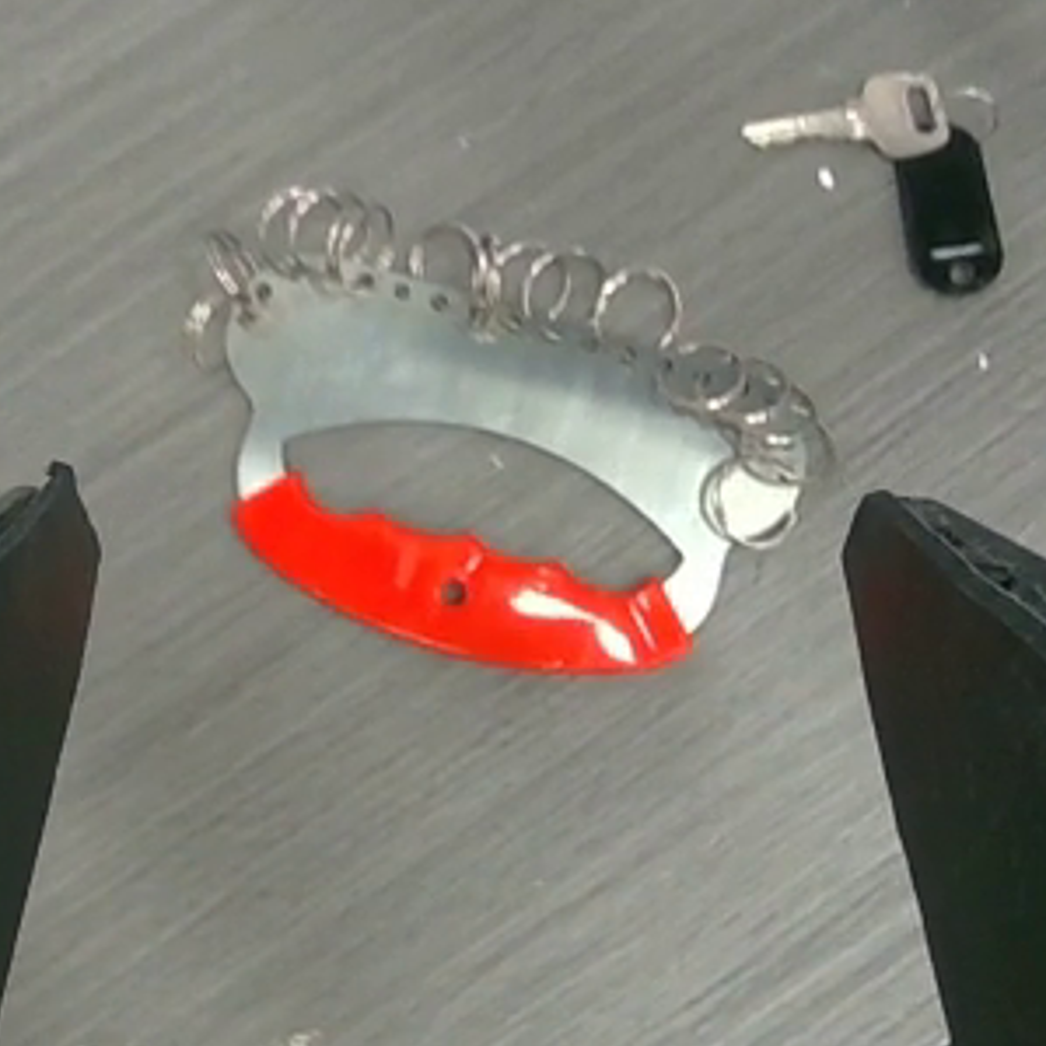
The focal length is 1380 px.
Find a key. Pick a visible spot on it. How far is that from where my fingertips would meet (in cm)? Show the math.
Where the fingertips would meet: at (475, 529), depth ≈ 14.9 cm
Key: at (897, 117), depth ≈ 36.1 cm
Forward = object depth − fingertip depth = 36.1 − 14.9 = 21.2 cm
Right of the fingertips ≈ 10.6 cm
Down from the fingertips ≈ -8.2 cm
Straight-line distance = √(forward² + right² + down²) = √(21.2² + 10.6² + (-8.2)²) = 25.1 cm
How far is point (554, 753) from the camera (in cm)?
33.4
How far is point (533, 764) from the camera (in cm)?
33.3
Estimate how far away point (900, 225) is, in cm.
35.8
